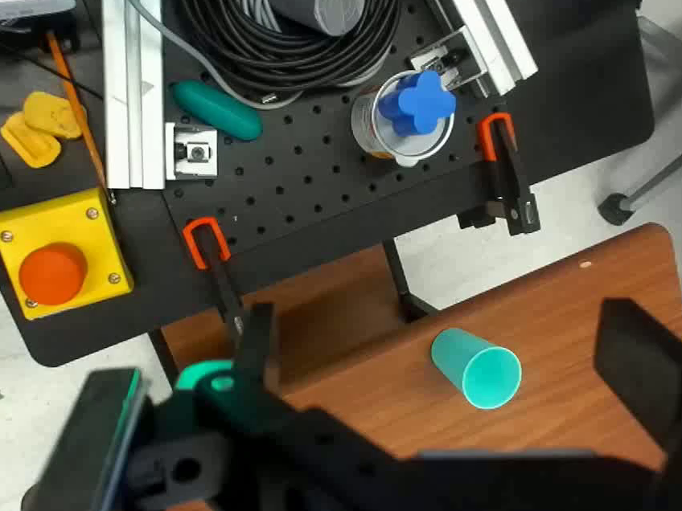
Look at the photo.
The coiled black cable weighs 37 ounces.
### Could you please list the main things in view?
Cup, can, blue object, cables, clamps, metal rails, button box

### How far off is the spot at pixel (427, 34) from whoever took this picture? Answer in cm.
roughly 51.0 centimetres

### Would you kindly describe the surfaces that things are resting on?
A black perforated table and a wood-look surface

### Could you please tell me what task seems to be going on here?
Possibly picking up a cup

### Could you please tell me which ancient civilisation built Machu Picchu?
The Inca

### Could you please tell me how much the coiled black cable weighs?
The coiled black cable weighs 37 ounces.

